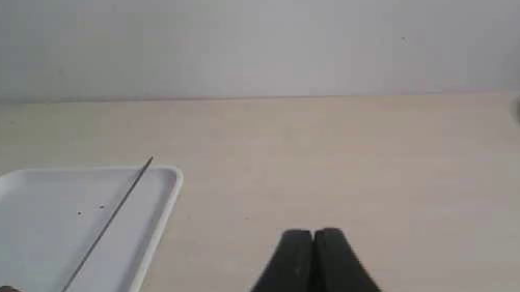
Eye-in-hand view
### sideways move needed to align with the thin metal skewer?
7.2in to the left.

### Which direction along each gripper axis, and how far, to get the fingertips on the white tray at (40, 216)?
9.6in to the left; 6.8in down; 12.5in forward.

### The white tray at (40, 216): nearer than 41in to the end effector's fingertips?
Yes.

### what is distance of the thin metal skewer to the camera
Approx. 16.5in.

